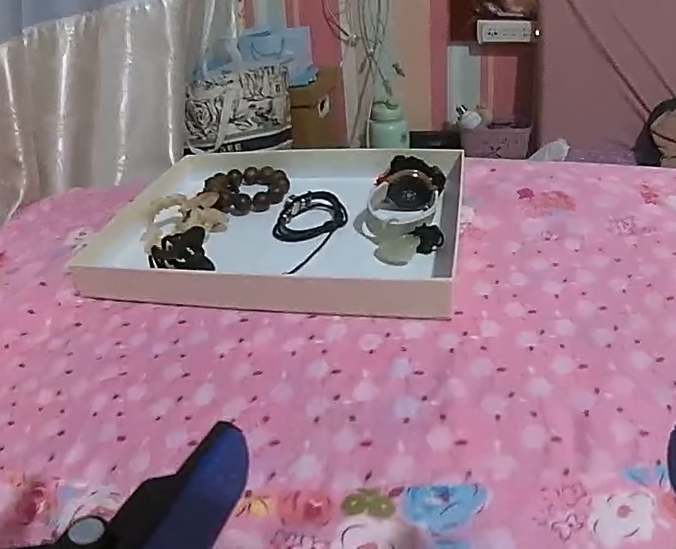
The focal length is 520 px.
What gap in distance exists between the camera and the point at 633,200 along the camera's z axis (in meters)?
0.449

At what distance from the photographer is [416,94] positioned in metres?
1.386

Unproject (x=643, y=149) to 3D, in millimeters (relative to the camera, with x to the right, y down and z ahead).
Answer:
(783, -334, 1162)

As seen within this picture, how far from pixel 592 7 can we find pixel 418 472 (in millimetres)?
1278

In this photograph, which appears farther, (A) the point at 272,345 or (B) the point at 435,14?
(B) the point at 435,14

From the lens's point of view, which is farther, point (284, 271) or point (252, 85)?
point (252, 85)

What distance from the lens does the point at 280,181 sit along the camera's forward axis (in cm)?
55.0

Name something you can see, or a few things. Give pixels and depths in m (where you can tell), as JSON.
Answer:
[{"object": "dark wooden bead bracelet", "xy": [243, 189]}, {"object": "green bottle", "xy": [388, 126], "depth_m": 1.366}, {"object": "black coiled cord", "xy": [310, 215]}, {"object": "white-strapped watch", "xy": [403, 206]}, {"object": "shallow white tray", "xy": [260, 295], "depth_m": 0.385}]

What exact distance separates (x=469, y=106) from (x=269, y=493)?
133.0cm

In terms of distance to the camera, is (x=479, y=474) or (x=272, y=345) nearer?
(x=479, y=474)

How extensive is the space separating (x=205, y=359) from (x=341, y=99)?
47.41 inches

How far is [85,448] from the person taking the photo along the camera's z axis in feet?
0.978

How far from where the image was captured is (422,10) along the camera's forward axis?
4.117 feet

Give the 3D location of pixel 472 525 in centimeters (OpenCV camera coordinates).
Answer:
(6.0, 12.3, 22.6)

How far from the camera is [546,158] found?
1.200m

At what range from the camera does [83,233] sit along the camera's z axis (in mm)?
530

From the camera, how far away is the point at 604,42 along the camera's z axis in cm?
110.6

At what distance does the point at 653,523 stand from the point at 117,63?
3.066 feet
